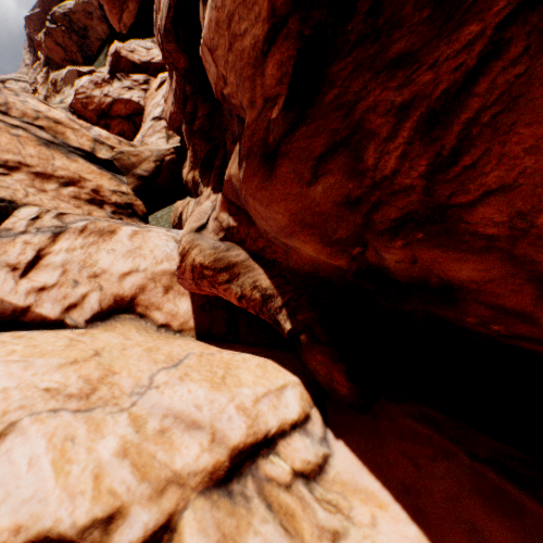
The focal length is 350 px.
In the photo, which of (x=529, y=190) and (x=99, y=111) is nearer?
(x=529, y=190)

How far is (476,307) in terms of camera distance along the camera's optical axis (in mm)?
5240

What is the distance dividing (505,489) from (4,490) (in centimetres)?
750

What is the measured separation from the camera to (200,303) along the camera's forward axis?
10954 millimetres

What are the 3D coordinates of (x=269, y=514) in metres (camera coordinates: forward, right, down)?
(5.88, -0.02, 3.80)

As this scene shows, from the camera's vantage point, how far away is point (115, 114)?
100 feet

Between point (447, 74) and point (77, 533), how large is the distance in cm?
816

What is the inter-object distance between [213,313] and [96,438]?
485 centimetres

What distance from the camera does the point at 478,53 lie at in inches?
153

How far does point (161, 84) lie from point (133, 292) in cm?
2540

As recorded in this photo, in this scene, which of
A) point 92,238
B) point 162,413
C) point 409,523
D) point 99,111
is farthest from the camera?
point 99,111

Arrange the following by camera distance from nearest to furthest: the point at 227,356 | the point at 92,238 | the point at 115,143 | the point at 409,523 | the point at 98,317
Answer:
the point at 409,523
the point at 227,356
the point at 98,317
the point at 92,238
the point at 115,143

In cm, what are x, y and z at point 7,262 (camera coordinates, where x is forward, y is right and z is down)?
(1166, -885, -37)

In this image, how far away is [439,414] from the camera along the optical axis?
20.5 ft

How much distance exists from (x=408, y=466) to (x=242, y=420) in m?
2.93

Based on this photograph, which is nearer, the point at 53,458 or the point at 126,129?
the point at 53,458

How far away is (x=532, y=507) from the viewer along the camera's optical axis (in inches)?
186

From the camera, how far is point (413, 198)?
189 inches

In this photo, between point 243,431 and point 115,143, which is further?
point 115,143

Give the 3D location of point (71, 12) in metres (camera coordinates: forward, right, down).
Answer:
(68.87, -42.42, -55.01)

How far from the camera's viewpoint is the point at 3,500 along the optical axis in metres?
5.82

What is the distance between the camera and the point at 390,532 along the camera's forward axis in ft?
17.7

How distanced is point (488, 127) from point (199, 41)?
33.7 feet
